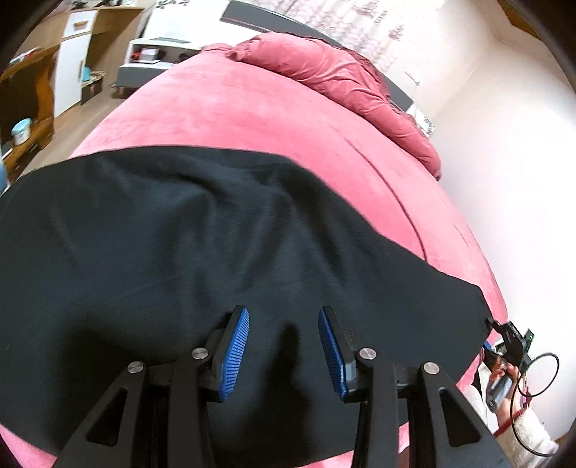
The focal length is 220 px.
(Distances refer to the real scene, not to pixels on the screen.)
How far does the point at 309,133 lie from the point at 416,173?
2.267ft

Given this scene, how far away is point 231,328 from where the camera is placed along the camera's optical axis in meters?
0.090

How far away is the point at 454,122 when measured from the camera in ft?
5.333

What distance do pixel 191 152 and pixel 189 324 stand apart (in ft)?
0.503

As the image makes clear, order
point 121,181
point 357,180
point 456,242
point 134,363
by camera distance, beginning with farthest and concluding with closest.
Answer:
point 456,242 → point 357,180 → point 121,181 → point 134,363

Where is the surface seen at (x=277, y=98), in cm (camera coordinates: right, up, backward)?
(-1.8, 38.8, -45.9)

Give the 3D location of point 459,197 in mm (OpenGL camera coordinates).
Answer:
(1751, 554, -1653)

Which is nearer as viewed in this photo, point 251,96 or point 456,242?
point 251,96

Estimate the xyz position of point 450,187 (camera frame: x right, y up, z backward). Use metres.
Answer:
(1.721, 0.680, -1.753)

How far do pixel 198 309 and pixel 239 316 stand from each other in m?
0.032

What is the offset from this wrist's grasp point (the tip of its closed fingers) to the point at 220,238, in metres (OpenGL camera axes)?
(-0.044, 0.044, -0.020)

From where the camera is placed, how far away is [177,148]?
175mm

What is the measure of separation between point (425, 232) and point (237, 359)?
1.501ft

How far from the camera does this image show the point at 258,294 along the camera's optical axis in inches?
5.57

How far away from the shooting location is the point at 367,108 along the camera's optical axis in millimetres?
961

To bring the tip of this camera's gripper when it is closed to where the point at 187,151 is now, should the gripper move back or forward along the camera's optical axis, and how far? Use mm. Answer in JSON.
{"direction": "forward", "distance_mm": 46}

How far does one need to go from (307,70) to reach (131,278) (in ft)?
3.661

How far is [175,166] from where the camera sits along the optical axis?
0.533 feet

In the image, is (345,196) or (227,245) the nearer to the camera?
(227,245)

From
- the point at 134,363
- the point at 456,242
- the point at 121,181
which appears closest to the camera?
the point at 134,363

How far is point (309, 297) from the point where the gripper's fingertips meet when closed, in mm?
32

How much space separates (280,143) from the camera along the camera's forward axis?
295 mm

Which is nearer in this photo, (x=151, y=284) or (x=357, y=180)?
(x=151, y=284)

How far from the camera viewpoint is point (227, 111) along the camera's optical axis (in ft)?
0.964

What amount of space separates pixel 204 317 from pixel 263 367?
4.4 centimetres

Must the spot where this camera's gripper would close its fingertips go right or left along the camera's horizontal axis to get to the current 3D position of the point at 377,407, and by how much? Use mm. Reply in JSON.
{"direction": "right", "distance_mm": 26}

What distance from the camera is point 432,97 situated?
162.6 cm
